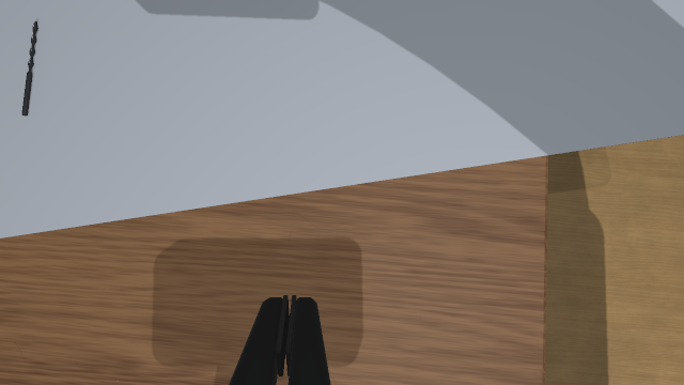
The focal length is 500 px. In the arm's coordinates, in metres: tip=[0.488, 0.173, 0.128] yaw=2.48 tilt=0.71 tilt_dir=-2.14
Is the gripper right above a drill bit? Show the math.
Drill bit: at (29, 72)
Spot straight below the gripper: (340, 290)
Gap right in the image ≈ -0.183 m
Gap up in the image ≈ 0.126 m
Image right, in the arm's axes = (cos(yaw), sin(yaw)) = (cos(2.48), sin(2.48)) = (-0.789, 0.614)
Image up, in the arm's axes = (-sin(yaw), cos(yaw)) = (-0.614, -0.789)
Move = gap right × image right + gap up × image up = -0.183 × (-0.789, 0.614) + 0.126 × (-0.614, -0.789) = (0.067, -0.212) m
Target = tip + move = (0.488, 0.173) + (0.067, -0.212) = (0.555, -0.039) m
Distance to move = √(0.067² + (-0.212)²) = 0.222 m
Lined up (within 0.02 m)? 0.222 ≥ 0.02, so no
